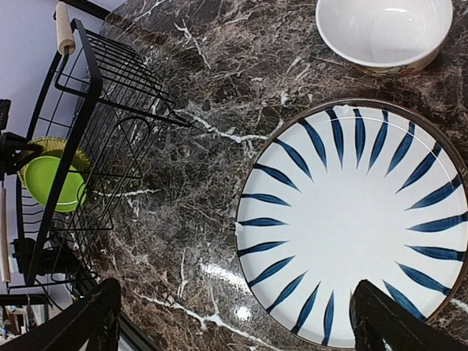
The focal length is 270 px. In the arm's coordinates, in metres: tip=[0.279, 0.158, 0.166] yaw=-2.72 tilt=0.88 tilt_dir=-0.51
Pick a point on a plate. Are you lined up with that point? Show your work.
Plate: at (358, 193)
Spot straight below the gripper: (337, 254)
Error right in the image: about 0.020 m
Error up in the image: about 0.049 m
Image right, in the arm's axes = (cos(yaw), sin(yaw)) = (cos(-2.72), sin(-2.72)) = (-0.912, -0.409)
Image up, in the arm's axes = (-sin(yaw), cos(yaw)) = (0.409, -0.912)
Move = error right * image right + error up * image up = 0.020 * (-0.912, -0.409) + 0.049 * (0.409, -0.912) = (0.002, -0.053) m
New position = tip + move = (0.279, 0.158) + (0.002, -0.053) = (0.281, 0.105) m
Distance to move = sqrt(0.002^2 + (-0.053)^2) = 0.053 m
Lined up (within 0.02 m)? 0.053 >= 0.02, so no
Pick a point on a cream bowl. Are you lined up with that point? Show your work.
Cream bowl: at (387, 21)
Spot straight below the gripper: (337, 254)
Error right in the image: about 0.075 m
Error up in the image: about 0.205 m
Image right, in the arm's axes = (cos(yaw), sin(yaw)) = (cos(-2.72), sin(-2.72)) = (-0.912, -0.409)
Image up, in the arm's axes = (-sin(yaw), cos(yaw)) = (0.409, -0.912)
Move = error right * image right + error up * image up = 0.075 * (-0.912, -0.409) + 0.205 * (0.409, -0.912) = (0.015, -0.218) m
New position = tip + move = (0.279, 0.158) + (0.015, -0.218) = (0.294, -0.060) m
Distance to move = sqrt(0.015^2 + (-0.218)^2) = 0.219 m
Lined up (within 0.02 m)? 0.219 >= 0.02, so no
